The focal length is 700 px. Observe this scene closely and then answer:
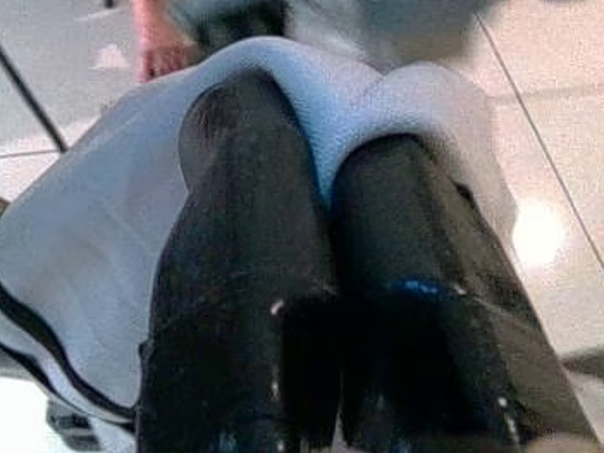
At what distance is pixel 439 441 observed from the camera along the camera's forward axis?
0.070 meters

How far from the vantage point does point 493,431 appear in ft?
0.242

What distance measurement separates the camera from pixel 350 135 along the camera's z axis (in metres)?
0.073

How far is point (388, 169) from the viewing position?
0.230 ft

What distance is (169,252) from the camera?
0.242 feet

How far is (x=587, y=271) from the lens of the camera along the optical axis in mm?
1061

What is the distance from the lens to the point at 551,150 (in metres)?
1.182

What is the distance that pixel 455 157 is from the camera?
0.251 ft

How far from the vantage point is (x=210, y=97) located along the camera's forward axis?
0.287 feet
